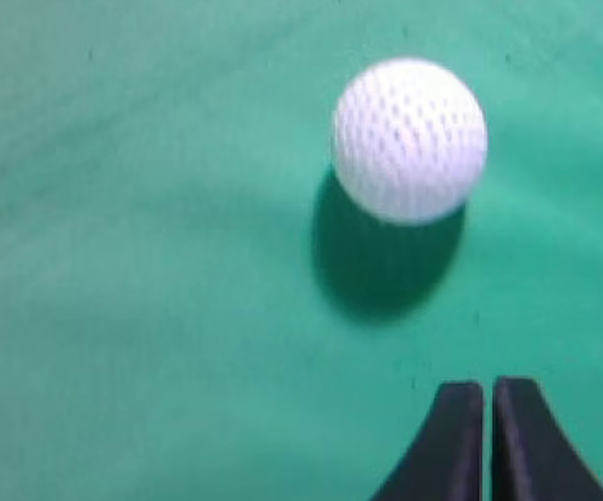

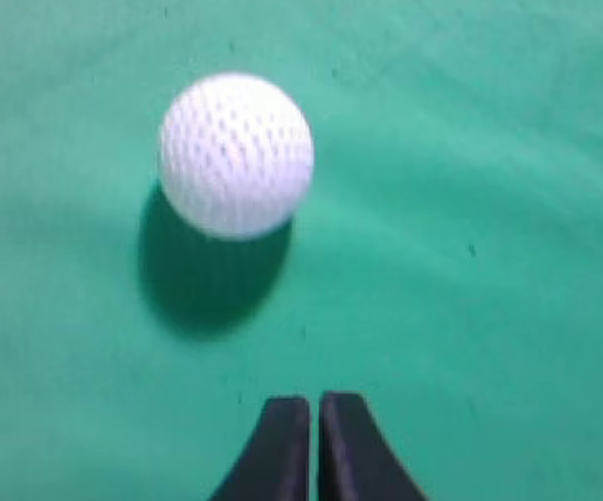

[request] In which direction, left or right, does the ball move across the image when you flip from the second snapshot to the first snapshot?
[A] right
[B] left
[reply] A
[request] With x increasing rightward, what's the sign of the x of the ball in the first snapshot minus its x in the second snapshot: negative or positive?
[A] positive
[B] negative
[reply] A
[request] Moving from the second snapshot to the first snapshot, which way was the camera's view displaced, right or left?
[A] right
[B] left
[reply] B
